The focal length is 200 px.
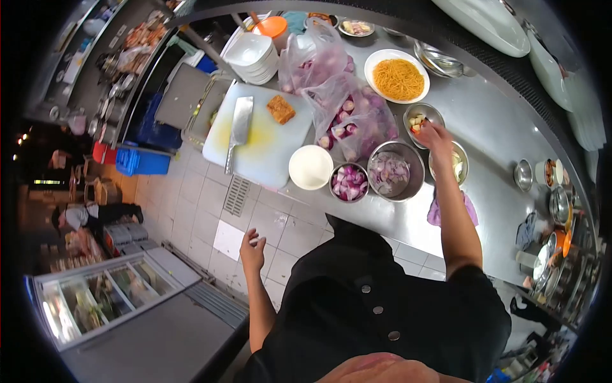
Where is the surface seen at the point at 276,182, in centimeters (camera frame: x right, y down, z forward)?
(-13.0, -4.1, 68.5)

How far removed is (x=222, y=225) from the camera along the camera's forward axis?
5.623 feet

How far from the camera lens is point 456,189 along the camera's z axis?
1.198 feet

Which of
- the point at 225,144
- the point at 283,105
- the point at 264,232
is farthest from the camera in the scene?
the point at 264,232

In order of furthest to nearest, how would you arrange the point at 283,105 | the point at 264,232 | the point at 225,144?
1. the point at 264,232
2. the point at 225,144
3. the point at 283,105

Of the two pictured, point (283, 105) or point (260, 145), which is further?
point (260, 145)

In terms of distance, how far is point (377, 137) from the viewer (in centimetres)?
58.7

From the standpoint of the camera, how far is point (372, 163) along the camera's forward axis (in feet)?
2.126

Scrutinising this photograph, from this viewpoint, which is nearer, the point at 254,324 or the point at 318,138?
the point at 254,324

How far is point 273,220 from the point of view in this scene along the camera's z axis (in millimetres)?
1647

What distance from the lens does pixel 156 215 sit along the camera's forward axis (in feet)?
6.146

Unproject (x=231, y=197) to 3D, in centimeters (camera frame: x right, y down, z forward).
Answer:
(-77.0, 3.0, 171.6)

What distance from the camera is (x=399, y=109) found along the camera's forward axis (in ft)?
1.995

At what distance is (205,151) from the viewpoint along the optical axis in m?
0.707

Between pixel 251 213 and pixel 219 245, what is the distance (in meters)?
0.501

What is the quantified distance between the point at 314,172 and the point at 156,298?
5.244 ft

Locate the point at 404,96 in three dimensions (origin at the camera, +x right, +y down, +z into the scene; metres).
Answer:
(0.326, -0.349, 0.590)

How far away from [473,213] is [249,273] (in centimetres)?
84.6

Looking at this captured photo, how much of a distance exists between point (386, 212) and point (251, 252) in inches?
18.10

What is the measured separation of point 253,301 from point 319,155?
498mm

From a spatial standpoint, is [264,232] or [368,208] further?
[264,232]

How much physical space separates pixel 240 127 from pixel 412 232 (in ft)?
2.748

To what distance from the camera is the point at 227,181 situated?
1.727 metres
